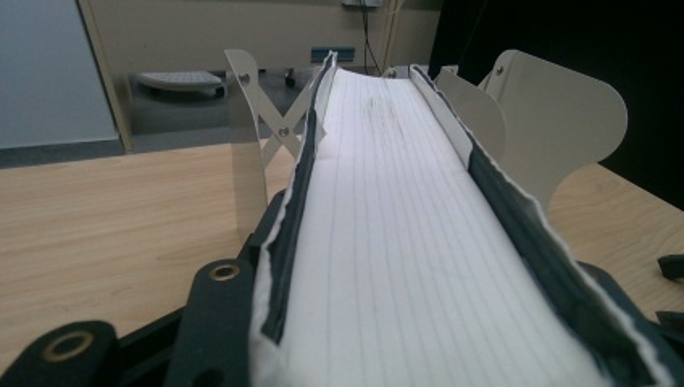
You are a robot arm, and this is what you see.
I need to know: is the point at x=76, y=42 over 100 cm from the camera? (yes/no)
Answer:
Yes
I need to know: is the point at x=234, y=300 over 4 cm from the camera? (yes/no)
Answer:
Yes
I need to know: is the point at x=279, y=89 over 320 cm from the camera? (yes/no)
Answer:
No
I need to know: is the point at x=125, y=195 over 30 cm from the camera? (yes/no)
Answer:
Yes
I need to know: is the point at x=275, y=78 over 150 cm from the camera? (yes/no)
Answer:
Yes
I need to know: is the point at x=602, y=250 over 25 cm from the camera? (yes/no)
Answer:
Yes
